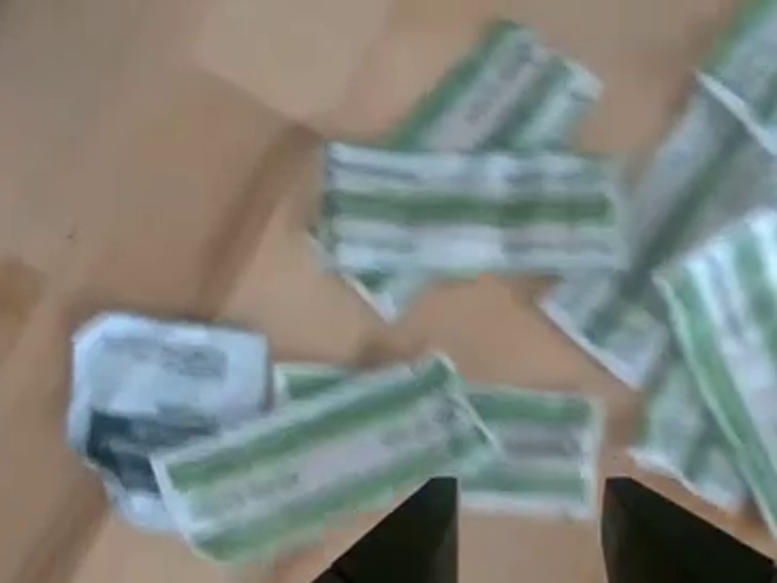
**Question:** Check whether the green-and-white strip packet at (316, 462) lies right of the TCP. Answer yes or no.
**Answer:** No

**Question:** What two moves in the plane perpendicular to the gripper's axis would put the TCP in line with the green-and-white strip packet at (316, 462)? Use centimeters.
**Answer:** 5.2 left, 2.7 down

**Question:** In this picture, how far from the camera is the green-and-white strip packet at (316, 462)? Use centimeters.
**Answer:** 18.3

